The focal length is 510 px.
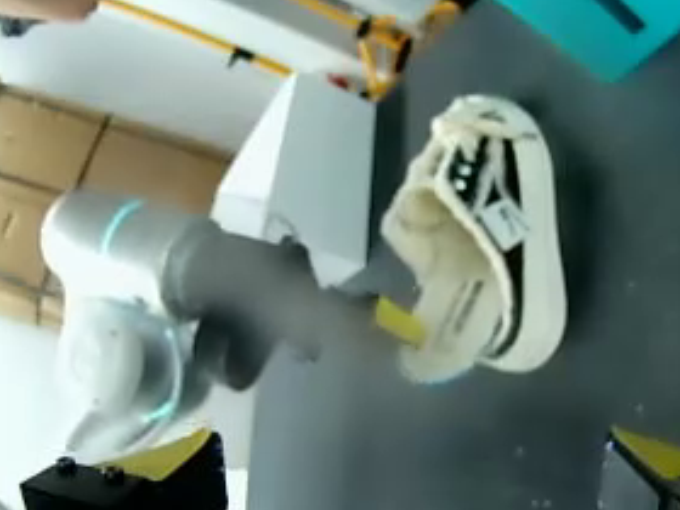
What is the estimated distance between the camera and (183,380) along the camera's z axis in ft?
1.46

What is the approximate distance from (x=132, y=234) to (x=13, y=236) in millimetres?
1354

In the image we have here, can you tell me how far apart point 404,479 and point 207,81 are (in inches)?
81.91

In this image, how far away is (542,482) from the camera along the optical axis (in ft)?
1.01

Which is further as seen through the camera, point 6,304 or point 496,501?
point 6,304

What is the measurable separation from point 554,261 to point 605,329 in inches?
2.72

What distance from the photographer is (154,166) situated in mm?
1777

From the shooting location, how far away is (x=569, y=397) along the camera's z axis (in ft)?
1.03

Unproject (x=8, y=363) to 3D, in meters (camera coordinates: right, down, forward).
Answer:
(-1.085, 0.337, 1.386)

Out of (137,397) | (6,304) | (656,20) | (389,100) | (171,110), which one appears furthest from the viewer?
(171,110)

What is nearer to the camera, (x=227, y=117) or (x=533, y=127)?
(x=533, y=127)

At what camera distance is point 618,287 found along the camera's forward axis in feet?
1.00

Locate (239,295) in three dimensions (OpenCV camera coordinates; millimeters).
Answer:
(-75, 29, 373)

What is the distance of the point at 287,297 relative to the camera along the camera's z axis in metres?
0.38

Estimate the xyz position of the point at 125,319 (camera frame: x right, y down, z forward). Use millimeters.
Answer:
(-190, 55, 421)

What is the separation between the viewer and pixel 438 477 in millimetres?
407

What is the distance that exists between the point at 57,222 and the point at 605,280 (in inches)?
19.17

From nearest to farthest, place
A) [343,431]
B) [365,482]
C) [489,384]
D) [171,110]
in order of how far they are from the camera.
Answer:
[489,384] < [365,482] < [343,431] < [171,110]

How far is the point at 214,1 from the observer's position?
208.6 cm

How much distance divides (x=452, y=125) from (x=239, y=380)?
0.865 ft

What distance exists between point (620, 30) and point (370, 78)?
85.56 inches

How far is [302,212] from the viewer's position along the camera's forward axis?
635 millimetres

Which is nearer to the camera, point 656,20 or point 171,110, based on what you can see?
point 656,20
